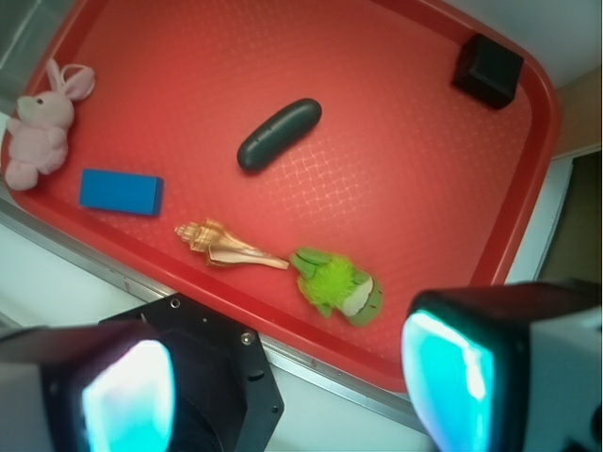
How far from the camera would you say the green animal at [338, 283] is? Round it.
20 cm, roughly.
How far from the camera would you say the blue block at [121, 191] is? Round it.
23 cm, roughly.
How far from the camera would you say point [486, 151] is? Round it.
25 cm, roughly.
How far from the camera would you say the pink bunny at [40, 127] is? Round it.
22 cm, roughly.
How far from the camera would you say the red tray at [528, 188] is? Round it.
23 cm, roughly.
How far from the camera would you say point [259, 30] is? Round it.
25 cm, roughly.
